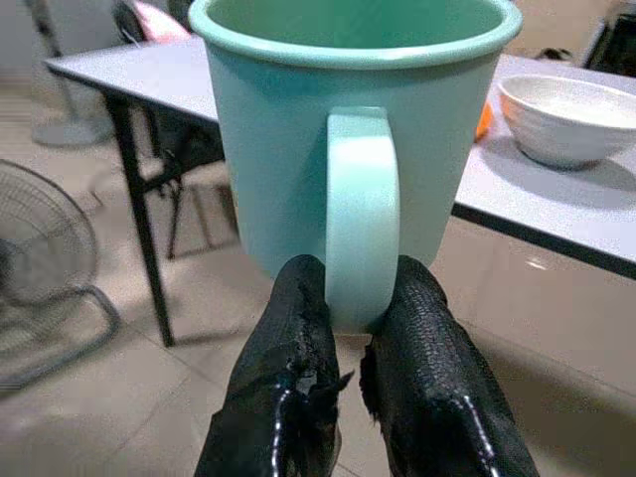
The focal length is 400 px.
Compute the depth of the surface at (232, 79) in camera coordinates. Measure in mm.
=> 90 mm.
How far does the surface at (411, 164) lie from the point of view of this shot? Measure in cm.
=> 9.5 cm.
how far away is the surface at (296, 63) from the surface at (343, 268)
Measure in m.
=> 0.038 m.
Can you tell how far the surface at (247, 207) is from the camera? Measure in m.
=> 0.117 m.
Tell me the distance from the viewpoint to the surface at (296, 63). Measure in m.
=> 0.073 m.
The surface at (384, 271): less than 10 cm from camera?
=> Yes.
